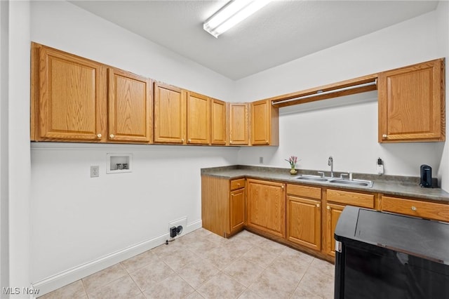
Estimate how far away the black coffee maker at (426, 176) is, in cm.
185.3
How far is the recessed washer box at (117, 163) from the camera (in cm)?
216.2
